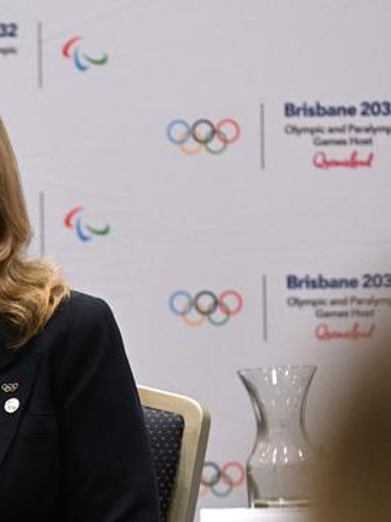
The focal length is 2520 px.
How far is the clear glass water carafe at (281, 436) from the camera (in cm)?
518.4
